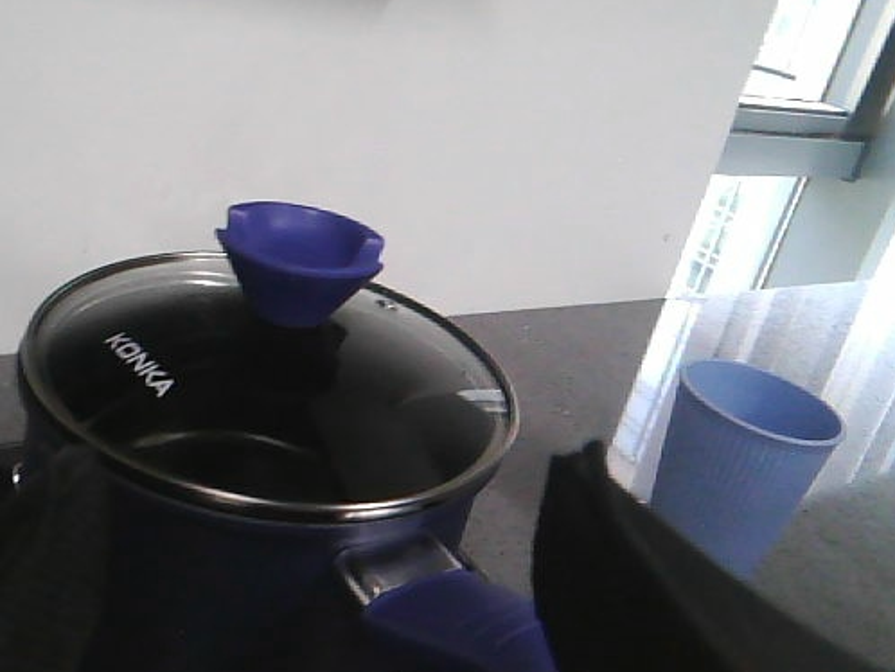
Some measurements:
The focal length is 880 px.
Would moving the light blue ribbed cup rightward in the camera view bring it horizontally closer to the rounded violet-blue plastic knob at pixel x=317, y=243? Format: JSON Answer: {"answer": "no"}
Which direction should the light blue ribbed cup be nudged, right or left, to bring it sideways toward the rounded violet-blue plastic knob in the picture? Format: JSON Answer: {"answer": "left"}
If pixels are streamed from the bottom row upward, does the rounded violet-blue plastic knob arrive before the light blue ribbed cup? Format: JSON Answer: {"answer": "no"}
